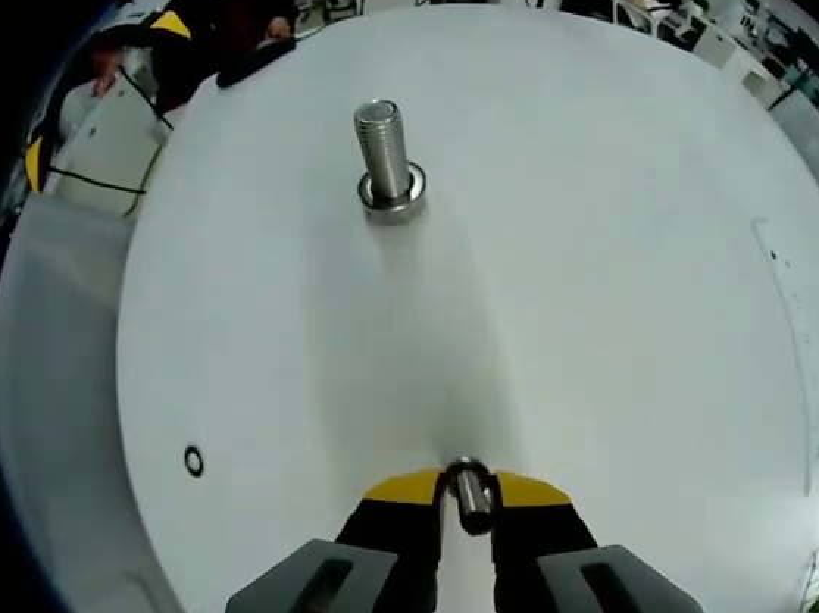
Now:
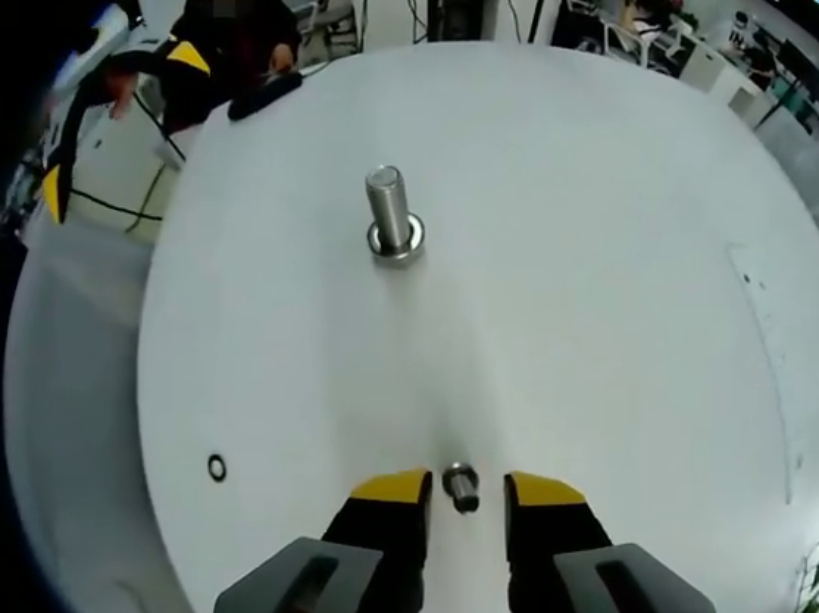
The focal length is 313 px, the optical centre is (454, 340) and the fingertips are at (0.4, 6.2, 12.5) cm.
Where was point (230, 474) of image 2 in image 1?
[207, 469]
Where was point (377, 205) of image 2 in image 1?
[369, 146]
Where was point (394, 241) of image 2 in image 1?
[390, 191]
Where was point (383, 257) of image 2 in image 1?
[377, 212]
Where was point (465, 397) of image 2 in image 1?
[474, 377]
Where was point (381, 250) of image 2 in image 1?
[375, 203]
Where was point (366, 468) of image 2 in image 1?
[363, 462]
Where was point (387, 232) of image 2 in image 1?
[381, 181]
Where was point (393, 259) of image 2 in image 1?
[389, 213]
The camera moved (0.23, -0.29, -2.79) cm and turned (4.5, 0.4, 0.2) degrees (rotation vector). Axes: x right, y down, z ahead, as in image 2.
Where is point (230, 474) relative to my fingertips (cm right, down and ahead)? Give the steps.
In image 1: (207, 469)
Lens distortion: too large to triangulate
Depth by eye ~ 14.9 cm
Right of the camera ~ -14.4 cm
Down from the camera ~ 8.6 cm
Offset = (right, down, depth) - fingertips = (-14.4, 8.6, 14.9) - (0.4, 6.2, 12.5) = (-14.8, 2.4, 2.4) cm
Between the fingers? no
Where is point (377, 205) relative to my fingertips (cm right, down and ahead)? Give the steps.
In image 1: (369, 146)
Lens distortion: too large to triangulate
Depth by eye ~ 14.4 cm
Right of the camera ~ -3.9 cm
Down from the camera ~ -6.8 cm
Offset = (right, down, depth) - fingertips = (-3.9, -6.8, 14.4) - (0.4, 6.2, 12.5) = (-4.3, -13.0, 1.9) cm
Between the fingers? no
